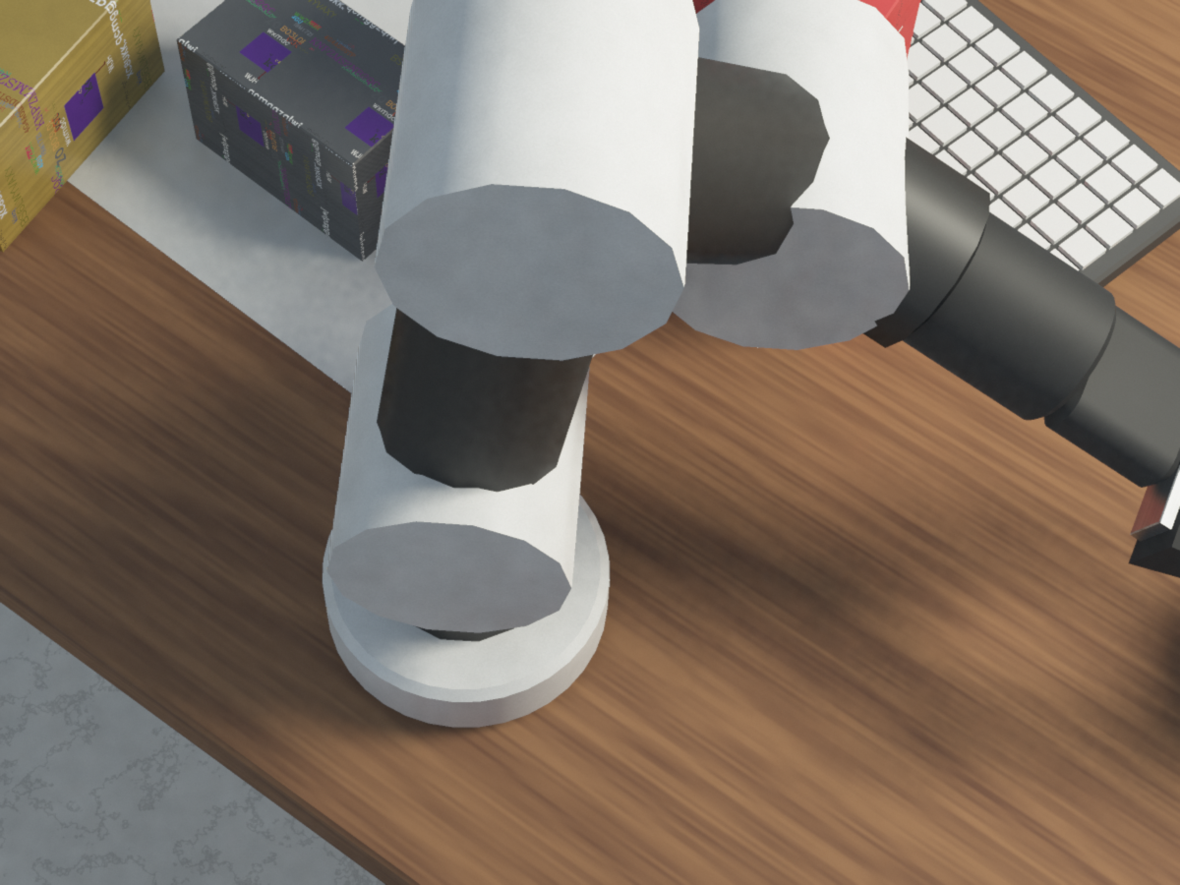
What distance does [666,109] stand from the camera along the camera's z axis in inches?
27.09

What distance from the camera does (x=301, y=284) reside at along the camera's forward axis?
42.68 inches

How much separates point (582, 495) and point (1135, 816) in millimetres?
280

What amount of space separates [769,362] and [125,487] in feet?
0.999

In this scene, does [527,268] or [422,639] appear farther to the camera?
[422,639]

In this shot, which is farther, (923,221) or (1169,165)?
(1169,165)

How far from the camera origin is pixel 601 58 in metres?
0.676

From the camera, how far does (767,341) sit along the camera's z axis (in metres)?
0.871

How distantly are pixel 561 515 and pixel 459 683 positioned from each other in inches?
4.70

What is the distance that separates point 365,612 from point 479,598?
0.308ft

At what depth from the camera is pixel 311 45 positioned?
1059mm

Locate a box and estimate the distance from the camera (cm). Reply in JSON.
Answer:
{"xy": [299, 106], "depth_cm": 104.1}

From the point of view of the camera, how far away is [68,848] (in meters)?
1.894

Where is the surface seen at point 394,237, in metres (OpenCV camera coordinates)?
(-0.058, -0.061, 0.674)

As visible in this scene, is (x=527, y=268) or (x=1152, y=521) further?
(x=1152, y=521)

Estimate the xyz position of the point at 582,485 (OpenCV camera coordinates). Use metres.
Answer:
(-0.003, 0.020, 1.034)

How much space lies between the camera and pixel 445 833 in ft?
3.112

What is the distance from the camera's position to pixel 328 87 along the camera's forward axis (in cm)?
104.7
